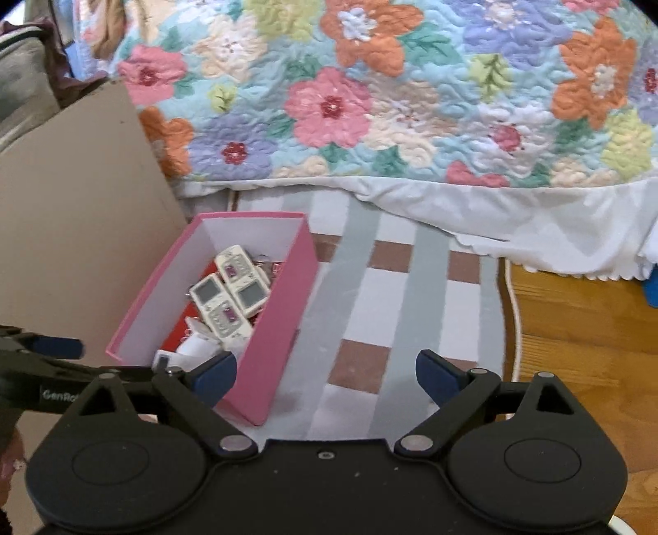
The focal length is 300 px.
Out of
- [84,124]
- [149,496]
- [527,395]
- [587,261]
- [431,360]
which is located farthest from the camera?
[587,261]

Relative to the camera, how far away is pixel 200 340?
1.317 ft

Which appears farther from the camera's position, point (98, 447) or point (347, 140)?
point (347, 140)

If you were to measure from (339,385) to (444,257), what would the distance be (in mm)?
263

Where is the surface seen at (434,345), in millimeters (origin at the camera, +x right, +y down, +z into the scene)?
(146, 80, 388)

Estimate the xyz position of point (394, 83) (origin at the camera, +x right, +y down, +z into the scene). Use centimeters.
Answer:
(9.8, -28.6, 36.4)

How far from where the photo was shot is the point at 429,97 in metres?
0.351

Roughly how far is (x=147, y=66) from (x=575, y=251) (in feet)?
2.681

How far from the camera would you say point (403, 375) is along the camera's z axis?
1.219 feet

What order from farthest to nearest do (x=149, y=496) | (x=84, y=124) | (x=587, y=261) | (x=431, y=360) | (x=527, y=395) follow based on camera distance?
1. (x=587, y=261)
2. (x=84, y=124)
3. (x=431, y=360)
4. (x=527, y=395)
5. (x=149, y=496)

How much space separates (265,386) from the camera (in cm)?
35.0

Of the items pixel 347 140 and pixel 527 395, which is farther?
pixel 347 140

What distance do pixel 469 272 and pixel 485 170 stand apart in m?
0.160

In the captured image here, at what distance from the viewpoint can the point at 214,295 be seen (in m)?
0.450

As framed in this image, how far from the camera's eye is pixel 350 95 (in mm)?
435

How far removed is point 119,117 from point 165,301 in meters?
0.305

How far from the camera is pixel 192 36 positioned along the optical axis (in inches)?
14.39

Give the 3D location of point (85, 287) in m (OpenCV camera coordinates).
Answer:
(-0.361, 0.004, 0.362)

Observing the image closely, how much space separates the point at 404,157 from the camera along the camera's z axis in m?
0.448

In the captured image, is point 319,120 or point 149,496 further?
point 319,120

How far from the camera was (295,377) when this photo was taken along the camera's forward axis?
1.281ft

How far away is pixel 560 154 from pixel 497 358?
0.303m

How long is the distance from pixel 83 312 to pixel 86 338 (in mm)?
43
